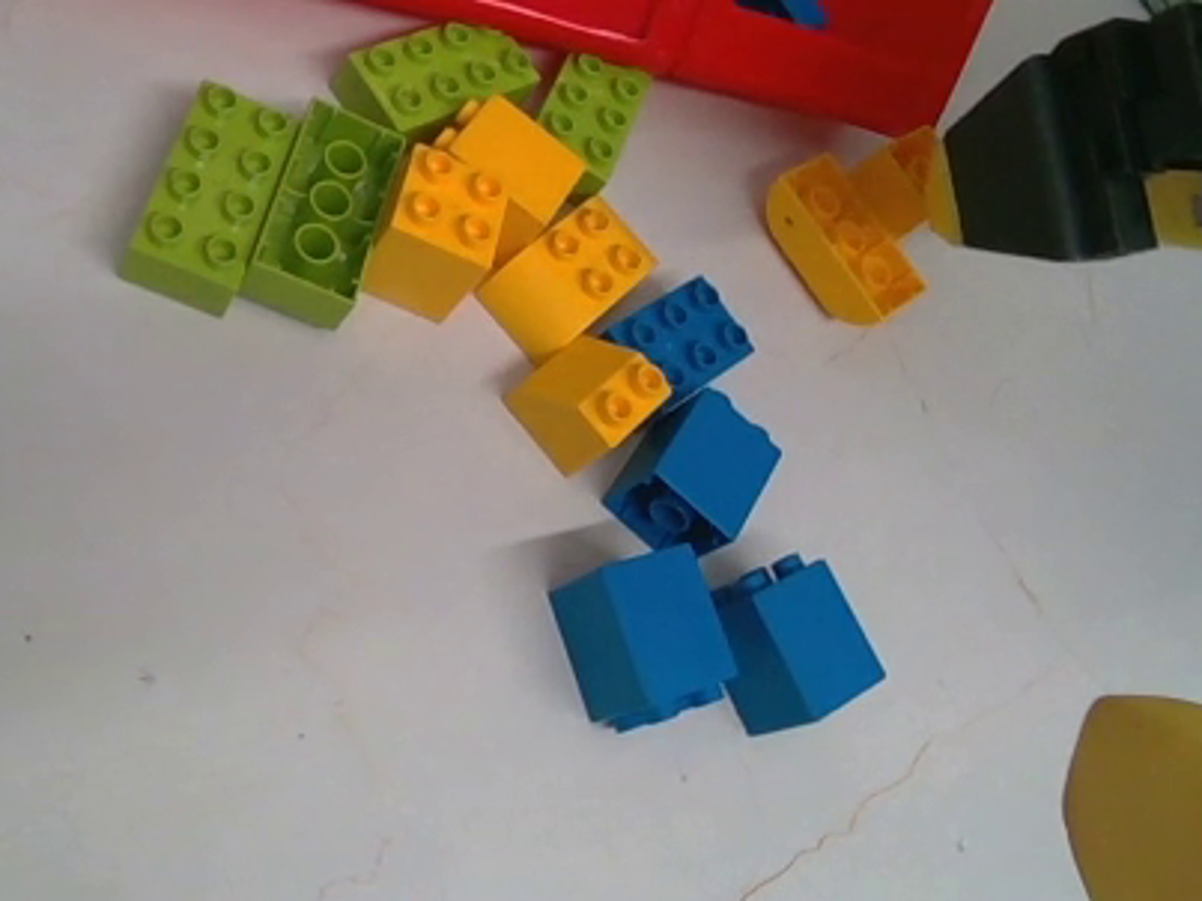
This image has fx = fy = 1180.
Query: For the small yellow lego located at column 430, row 261, the stationary target, which direction must the lime green lego located at column 198, row 231 be moved horizontally in the image?
Result: right
Query: To reach the longer blue lego located at column 687, row 490, does the small yellow lego located at column 430, row 261 need to go left or right, judging by the image?
Result: right
Query: Does the small yellow lego located at column 430, row 261 measure under 0.02 metres across? (Y/N)
Result: N
Query: Is the lime green lego located at column 198, row 231 too wide for a parallel gripper with a 0.01 metres stroke? (Y/N)
Result: Y
Query: To be placed on the longer blue lego located at column 687, row 490, does the lime green lego located at column 198, row 231 have to go down or up in the frame?
Result: down
Query: Vertically in the image, from the longer blue lego located at column 687, row 490 to the small yellow lego located at column 430, row 261: up or down?
Result: up
